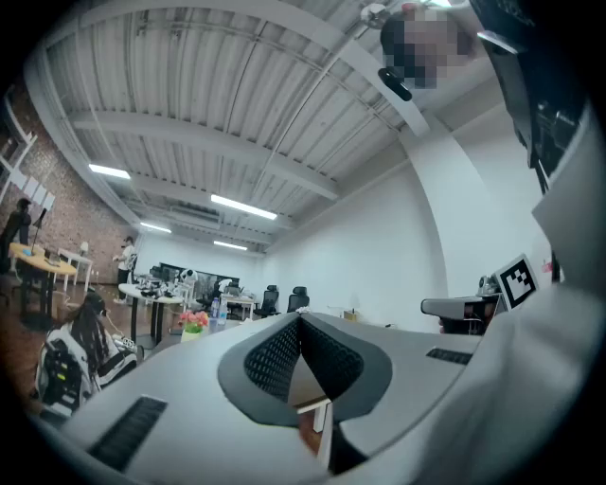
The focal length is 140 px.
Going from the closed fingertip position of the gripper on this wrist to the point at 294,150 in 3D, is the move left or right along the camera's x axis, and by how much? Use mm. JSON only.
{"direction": "left", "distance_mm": 123}

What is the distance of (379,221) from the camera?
1788 millimetres

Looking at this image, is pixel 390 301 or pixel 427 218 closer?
pixel 427 218

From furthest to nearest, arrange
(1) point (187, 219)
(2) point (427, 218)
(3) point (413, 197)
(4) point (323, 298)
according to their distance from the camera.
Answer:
(1) point (187, 219), (4) point (323, 298), (3) point (413, 197), (2) point (427, 218)

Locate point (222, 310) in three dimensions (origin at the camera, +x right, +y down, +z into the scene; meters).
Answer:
(-0.697, 0.609, 1.085)

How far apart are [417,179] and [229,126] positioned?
252.9 cm

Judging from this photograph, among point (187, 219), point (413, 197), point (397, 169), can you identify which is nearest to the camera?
point (413, 197)

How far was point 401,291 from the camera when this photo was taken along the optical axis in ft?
4.417

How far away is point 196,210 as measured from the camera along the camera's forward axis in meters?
3.426

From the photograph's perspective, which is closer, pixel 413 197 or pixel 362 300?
pixel 413 197

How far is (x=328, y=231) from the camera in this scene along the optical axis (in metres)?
2.698

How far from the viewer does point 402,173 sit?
1.561 meters

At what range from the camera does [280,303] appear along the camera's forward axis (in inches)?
148.81

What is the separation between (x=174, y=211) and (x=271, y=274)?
3.547 m

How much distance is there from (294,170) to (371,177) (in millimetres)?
1168

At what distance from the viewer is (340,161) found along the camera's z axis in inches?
82.13

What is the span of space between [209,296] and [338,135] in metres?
5.226

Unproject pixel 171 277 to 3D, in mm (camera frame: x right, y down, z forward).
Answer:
(-4709, 1321, 4045)

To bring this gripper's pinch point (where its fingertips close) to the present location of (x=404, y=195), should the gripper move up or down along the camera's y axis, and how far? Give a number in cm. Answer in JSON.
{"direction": "up", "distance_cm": 61.7}

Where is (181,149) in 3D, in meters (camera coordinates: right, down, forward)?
(-2.029, -1.547, 1.729)

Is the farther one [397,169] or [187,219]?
[187,219]

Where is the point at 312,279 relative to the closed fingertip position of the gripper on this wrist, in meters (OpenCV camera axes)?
(0.214, 0.727, 2.664)

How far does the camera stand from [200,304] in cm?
395.6

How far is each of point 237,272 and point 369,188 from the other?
5.131 metres

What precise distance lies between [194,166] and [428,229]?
12.173 ft

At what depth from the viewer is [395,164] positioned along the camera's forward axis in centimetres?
157.5

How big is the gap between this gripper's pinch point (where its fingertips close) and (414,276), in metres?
1.685
